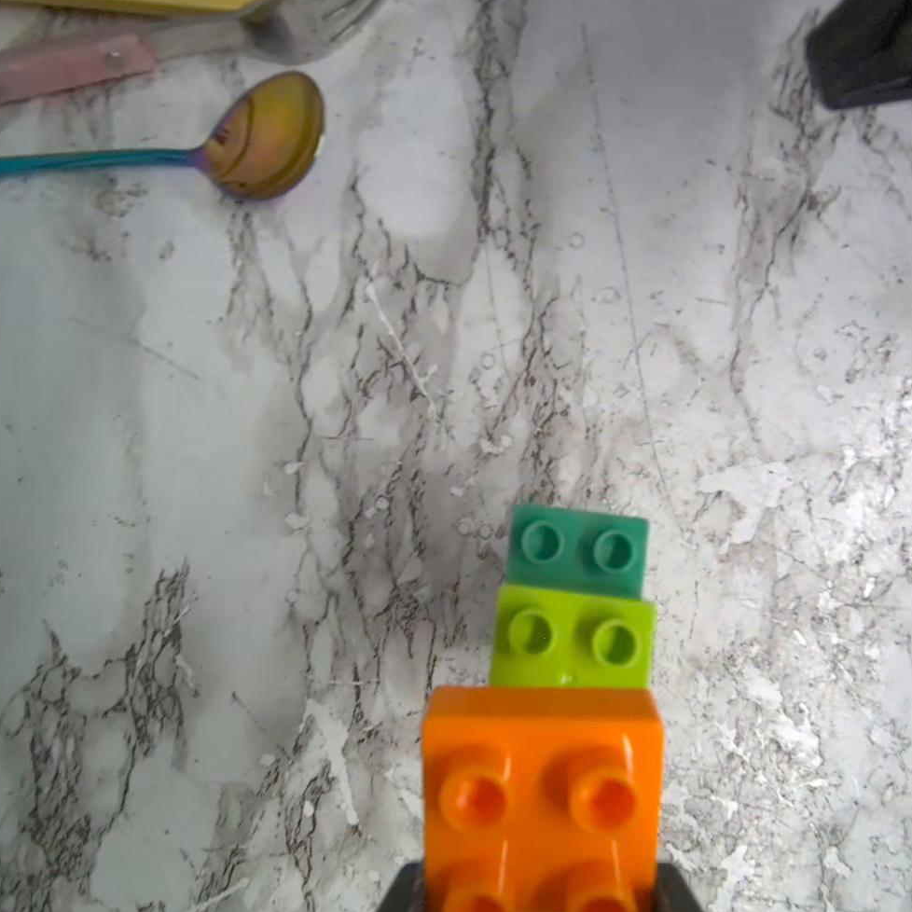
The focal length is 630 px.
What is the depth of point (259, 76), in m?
0.225
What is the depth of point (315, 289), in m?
0.228
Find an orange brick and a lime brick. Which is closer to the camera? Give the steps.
Orange brick: pixel (542, 766), depth ≈ 7.3 cm
Lime brick: pixel (567, 637), depth ≈ 10.5 cm
Depths: 7.3 < 10.5
Closer: orange brick
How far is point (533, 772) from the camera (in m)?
0.073
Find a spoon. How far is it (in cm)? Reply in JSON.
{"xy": [256, 156], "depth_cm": 21.0}
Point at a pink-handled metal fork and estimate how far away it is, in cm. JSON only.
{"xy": [287, 27], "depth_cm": 22.5}
